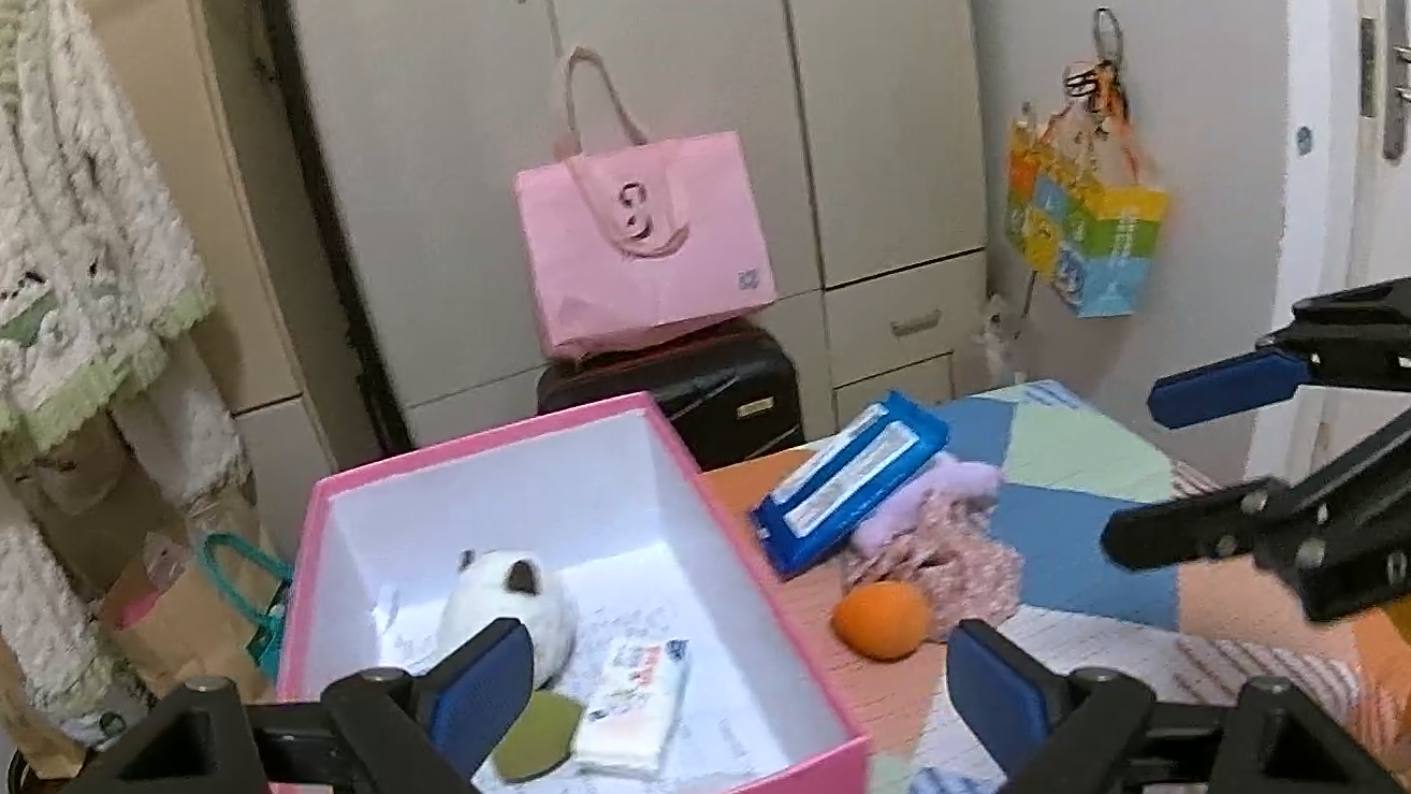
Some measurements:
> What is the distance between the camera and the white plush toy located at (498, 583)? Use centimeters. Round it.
39
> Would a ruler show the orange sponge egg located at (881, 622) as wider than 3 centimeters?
Yes
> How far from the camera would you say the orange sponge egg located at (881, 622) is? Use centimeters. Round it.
40
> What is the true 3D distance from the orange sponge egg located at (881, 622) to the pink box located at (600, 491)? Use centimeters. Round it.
19
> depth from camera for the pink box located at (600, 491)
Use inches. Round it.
19
